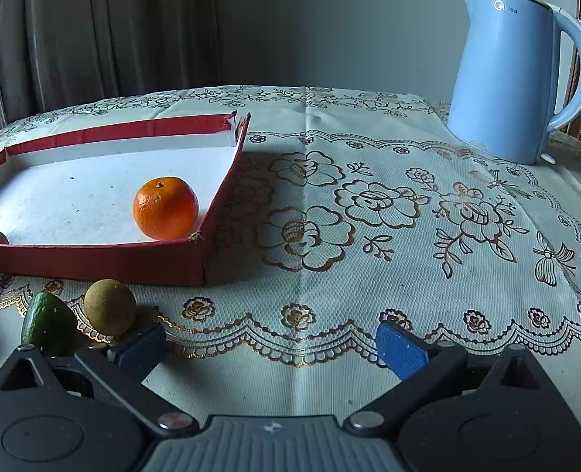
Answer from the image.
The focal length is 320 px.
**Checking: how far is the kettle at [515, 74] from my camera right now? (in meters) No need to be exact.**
The kettle at [515, 74] sits about 0.30 meters away.

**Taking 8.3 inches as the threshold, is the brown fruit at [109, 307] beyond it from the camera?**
No

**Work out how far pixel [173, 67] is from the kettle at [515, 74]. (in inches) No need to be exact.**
43 inches or so.

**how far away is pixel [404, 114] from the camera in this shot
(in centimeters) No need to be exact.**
Roughly 45 centimeters from the viewpoint.

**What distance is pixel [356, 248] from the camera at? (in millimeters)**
That's 209 millimeters.

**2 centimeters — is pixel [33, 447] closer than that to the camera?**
No

